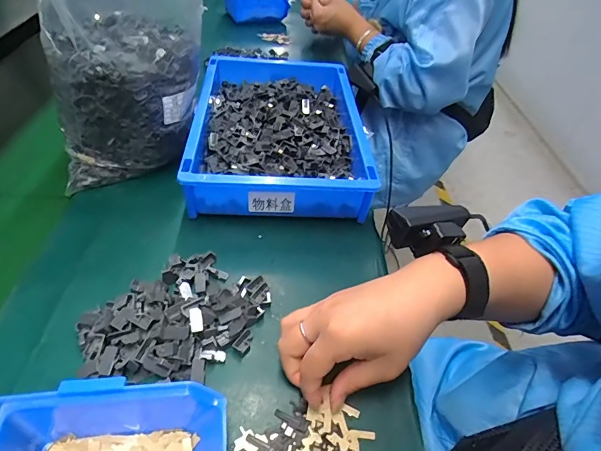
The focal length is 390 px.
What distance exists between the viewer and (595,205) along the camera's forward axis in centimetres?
31.6

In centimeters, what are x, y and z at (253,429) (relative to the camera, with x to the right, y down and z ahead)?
(-3.5, 15.3, 29.2)

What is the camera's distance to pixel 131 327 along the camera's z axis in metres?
0.322

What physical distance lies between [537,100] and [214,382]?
4.696 ft

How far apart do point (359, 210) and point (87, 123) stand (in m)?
0.313

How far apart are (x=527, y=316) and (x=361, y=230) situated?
185 millimetres

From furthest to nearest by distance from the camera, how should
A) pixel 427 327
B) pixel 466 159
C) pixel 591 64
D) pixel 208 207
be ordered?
pixel 466 159 → pixel 591 64 → pixel 208 207 → pixel 427 327

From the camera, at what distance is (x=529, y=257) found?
0.326 m

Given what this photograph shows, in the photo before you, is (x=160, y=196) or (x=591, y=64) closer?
(x=160, y=196)

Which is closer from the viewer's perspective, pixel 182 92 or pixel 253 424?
pixel 253 424

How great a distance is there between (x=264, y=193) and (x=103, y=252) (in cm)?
17.7

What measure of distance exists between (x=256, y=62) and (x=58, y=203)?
0.340m

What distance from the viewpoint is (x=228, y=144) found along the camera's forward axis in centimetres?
47.5

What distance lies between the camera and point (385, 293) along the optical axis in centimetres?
29.4

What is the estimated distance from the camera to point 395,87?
690 mm

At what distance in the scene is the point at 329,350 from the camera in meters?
0.278

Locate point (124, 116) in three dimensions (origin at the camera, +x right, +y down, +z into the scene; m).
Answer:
(-0.186, -0.115, 0.410)

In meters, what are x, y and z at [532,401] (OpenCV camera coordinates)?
(0.216, 0.164, 0.362)

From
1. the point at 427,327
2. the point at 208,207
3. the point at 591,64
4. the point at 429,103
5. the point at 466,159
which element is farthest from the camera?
the point at 466,159

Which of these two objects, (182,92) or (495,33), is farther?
(495,33)

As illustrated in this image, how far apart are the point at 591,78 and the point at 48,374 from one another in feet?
4.998

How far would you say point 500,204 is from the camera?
189.6 cm

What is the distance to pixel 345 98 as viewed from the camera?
0.560m
